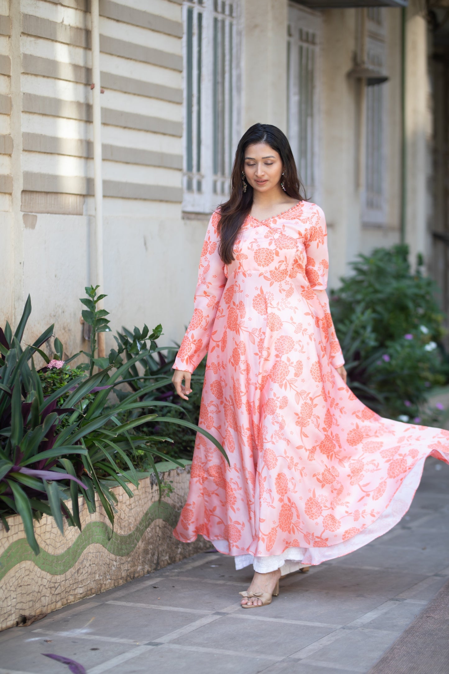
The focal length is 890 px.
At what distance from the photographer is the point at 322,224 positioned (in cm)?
410

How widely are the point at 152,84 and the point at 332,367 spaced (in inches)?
88.2

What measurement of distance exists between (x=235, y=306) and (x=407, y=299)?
3.72 metres

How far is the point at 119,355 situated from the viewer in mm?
4551

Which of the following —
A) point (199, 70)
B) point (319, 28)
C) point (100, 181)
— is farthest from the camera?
point (319, 28)

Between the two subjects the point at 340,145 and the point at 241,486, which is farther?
the point at 340,145

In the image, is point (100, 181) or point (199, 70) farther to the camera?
point (199, 70)

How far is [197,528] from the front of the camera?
4.19 m

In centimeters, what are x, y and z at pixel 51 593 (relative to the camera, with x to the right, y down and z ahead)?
(-72, 106, 371)

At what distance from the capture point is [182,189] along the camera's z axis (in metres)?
5.77

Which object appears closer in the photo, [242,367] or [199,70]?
[242,367]

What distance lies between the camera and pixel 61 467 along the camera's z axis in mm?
3812

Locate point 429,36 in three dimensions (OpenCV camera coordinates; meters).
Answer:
(2.28, -3.35, 9.97)

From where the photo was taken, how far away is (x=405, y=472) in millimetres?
3916

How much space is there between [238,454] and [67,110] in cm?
209

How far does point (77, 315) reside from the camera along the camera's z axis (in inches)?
192

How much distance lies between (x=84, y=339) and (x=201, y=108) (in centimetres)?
224

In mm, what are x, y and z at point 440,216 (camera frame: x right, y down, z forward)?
(2974, -1654, 12320)

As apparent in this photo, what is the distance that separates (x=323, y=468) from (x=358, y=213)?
4679 mm

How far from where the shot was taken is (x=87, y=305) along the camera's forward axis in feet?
15.2

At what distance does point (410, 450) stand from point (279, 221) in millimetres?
1176

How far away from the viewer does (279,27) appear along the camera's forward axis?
22.0ft

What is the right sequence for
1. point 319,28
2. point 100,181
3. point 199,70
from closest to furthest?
point 100,181, point 199,70, point 319,28
